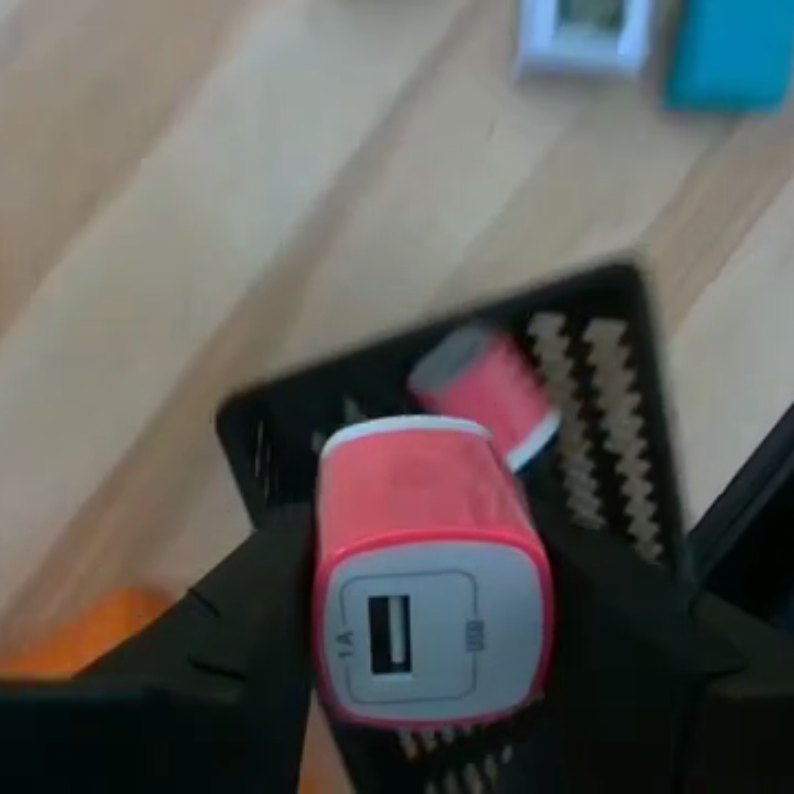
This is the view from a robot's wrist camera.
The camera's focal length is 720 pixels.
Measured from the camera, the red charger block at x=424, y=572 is 8.1 cm away.
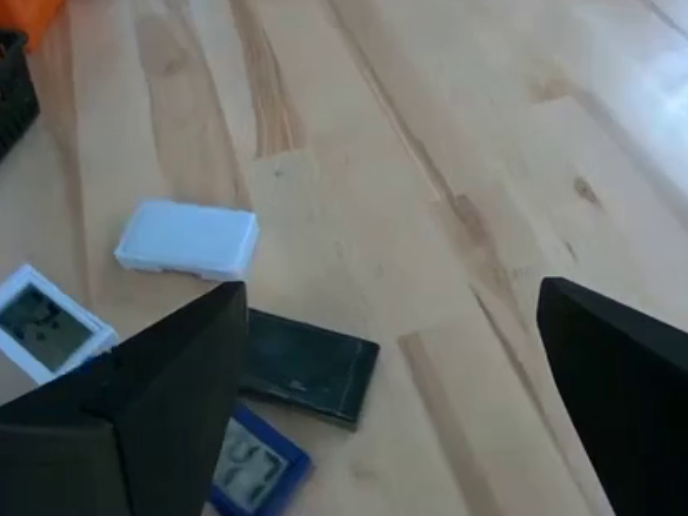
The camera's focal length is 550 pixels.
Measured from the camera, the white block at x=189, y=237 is 26.4 cm away.
